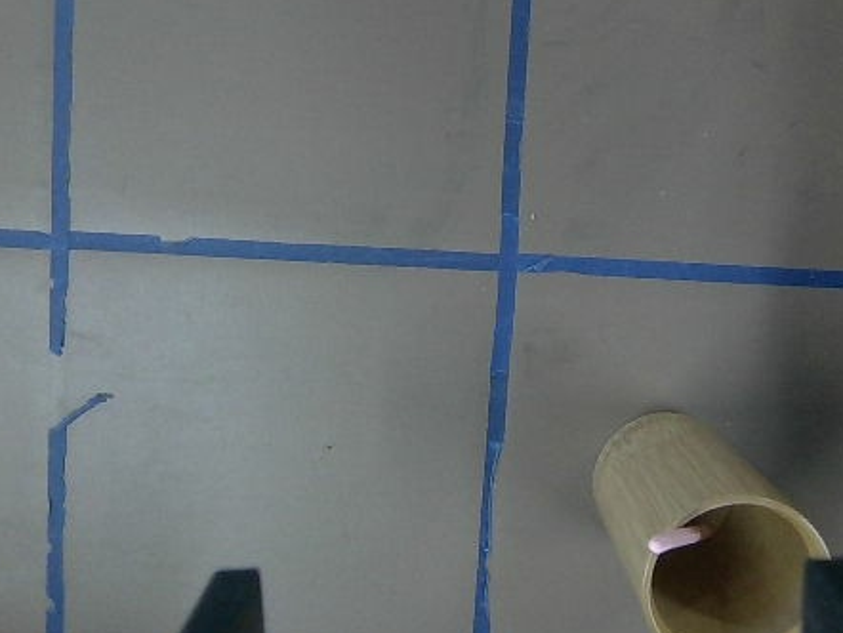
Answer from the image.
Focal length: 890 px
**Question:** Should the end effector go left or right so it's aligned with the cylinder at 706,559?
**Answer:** Right, that's it.

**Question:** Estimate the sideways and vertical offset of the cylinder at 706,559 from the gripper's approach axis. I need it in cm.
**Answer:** The gripper should go 11.9 centimetres to the right and 13.6 centimetres down.

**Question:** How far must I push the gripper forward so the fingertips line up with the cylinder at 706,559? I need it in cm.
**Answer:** 30.3 centimetres or so.

